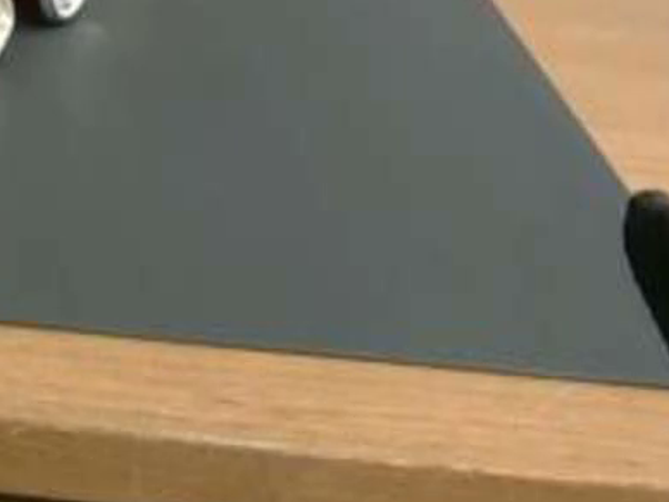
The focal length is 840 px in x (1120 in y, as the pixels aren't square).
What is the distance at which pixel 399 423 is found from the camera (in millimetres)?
237

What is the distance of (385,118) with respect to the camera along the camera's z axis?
393 mm

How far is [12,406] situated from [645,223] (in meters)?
0.17

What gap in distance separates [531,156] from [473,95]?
0.06 meters

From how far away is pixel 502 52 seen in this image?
48.3 centimetres

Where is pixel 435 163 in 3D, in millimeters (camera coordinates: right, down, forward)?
(41, -28, 363)

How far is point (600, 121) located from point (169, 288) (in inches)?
9.40

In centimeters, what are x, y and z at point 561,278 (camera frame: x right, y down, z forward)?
(7.7, 0.7, 30.5)

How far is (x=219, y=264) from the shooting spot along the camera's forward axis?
284 millimetres

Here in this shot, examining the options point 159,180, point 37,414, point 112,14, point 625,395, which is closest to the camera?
point 37,414

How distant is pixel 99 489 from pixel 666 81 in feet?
1.20

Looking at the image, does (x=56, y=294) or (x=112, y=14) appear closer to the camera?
(x=56, y=294)

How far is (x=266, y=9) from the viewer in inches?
19.60

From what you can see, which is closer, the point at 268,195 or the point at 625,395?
the point at 625,395

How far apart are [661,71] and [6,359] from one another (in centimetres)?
38.4

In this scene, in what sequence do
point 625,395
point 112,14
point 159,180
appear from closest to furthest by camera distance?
point 625,395 → point 159,180 → point 112,14

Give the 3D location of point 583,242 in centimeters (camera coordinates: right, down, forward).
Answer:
(9.0, -0.3, 32.6)

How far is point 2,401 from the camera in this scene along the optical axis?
0.724 ft

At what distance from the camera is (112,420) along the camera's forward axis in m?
0.22

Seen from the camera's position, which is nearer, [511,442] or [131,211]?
[511,442]

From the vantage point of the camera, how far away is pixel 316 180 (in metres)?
0.34

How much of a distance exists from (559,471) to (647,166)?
18.5 centimetres

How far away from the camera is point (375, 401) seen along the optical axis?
243 millimetres
